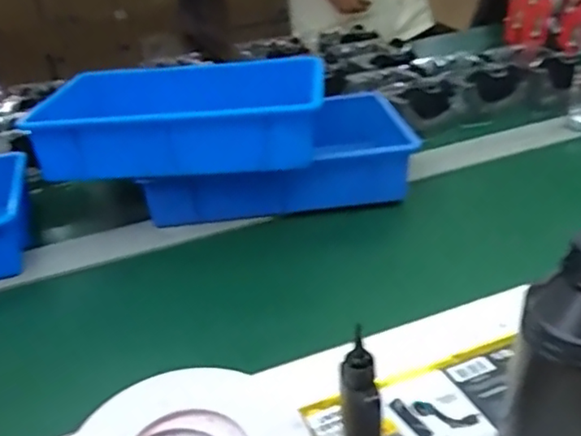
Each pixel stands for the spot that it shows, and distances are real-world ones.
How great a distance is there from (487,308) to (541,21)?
997mm

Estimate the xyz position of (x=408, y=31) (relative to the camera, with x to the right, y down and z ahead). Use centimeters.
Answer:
(33.7, -53.9, 178.9)

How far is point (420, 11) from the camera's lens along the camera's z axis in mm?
1799

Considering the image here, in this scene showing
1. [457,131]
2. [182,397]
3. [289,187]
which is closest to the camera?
[182,397]

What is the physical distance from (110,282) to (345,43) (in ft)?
2.85

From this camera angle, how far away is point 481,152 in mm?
1060

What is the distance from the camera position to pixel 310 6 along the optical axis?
1.67 m

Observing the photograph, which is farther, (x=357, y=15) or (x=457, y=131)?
(x=357, y=15)

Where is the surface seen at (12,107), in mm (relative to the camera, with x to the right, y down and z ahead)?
(-573, -227, 1202)

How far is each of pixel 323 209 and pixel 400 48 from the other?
0.65m

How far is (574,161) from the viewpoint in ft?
3.63

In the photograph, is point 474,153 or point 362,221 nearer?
point 362,221

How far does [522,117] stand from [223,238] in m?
0.70

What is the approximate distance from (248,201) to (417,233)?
0.27 m

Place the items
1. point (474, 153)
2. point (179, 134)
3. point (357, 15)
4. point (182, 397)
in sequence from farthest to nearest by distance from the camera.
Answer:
point (357, 15) > point (474, 153) > point (179, 134) > point (182, 397)

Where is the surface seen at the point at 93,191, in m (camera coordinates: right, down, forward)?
(-0.385, -0.051, 1.138)

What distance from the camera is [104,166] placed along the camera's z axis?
811 mm

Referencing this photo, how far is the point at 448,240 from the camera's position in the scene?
0.97 m

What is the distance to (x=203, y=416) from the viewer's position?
49.7 centimetres

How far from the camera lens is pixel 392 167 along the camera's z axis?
89.2cm

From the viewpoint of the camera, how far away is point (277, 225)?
2.912 ft

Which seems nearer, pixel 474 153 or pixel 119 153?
pixel 119 153

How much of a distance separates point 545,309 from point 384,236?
19.32 inches
